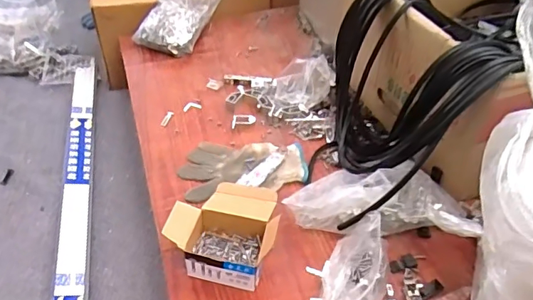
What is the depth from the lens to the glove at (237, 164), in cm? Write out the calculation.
Opposite edges: (177, 175), (304, 153)
True size parallel to the image plane ≈ 23.3 cm
Apparent size = √((304 − 177)² + (175 − 153)²) = 129 px
Focal length ≈ 480 px
Distance = focal length × true size ÷ apparent size = 480 × 23.3 ÷ 129 = 86.7 cm
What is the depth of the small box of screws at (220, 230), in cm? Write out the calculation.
Opposite edges: (161, 233), (277, 233)
True size parallel to the image plane ≈ 18.2 cm
Apparent size = 277 − 161 = 116 px
Distance = focal length × true size ÷ apparent size = 480 × 18.2 ÷ 116 = 75.3 cm
